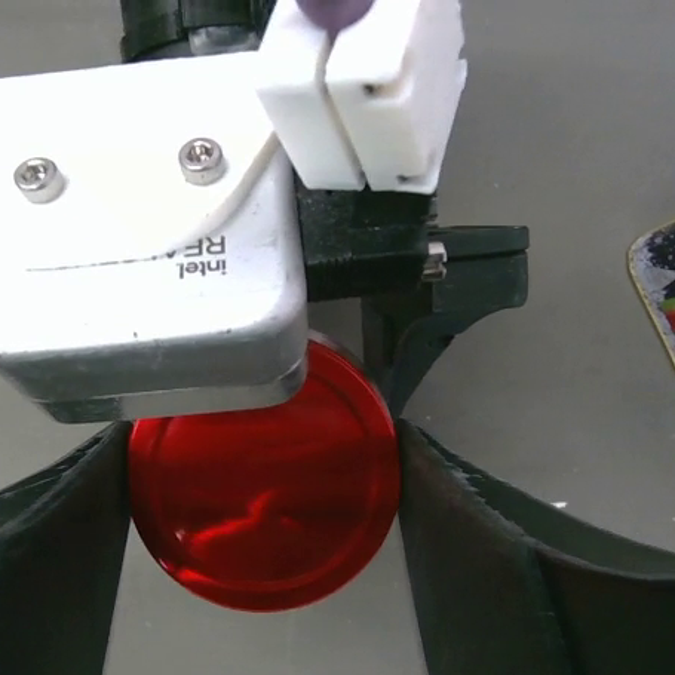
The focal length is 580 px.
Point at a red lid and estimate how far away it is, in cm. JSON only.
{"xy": [261, 508], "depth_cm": 13.2}
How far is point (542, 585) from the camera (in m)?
0.064
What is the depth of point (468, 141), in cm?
26.1
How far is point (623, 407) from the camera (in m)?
0.257
